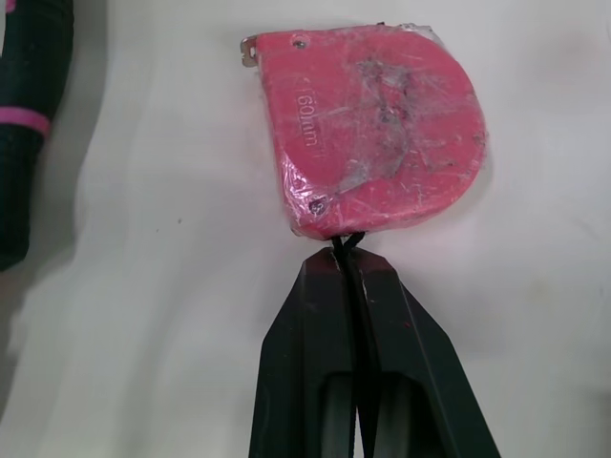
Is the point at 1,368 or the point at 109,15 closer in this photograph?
the point at 1,368

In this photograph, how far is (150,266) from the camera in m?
0.095

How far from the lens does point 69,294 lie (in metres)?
0.091

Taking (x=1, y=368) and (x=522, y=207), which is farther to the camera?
(x=522, y=207)

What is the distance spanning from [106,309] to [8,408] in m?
0.030

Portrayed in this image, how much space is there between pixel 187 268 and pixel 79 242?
0.028 meters

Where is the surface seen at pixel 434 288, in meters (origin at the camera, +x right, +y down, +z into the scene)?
(0.034, 0.016, 0.099)

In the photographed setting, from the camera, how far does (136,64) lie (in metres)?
0.105

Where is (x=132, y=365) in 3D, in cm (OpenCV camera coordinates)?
(-4.3, 3.4, 9.0)

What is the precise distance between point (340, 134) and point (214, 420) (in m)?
0.075

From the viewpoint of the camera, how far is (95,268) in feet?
0.306

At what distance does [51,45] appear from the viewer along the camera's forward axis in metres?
0.100

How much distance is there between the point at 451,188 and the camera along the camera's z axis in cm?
9.0

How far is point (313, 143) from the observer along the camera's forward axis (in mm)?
89

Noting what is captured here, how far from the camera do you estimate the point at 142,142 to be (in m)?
0.101

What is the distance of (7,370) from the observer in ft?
0.284

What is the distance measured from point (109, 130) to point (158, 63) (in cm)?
2.4

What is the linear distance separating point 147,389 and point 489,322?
89mm

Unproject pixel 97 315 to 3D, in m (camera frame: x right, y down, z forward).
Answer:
(-0.052, 0.021, 0.091)
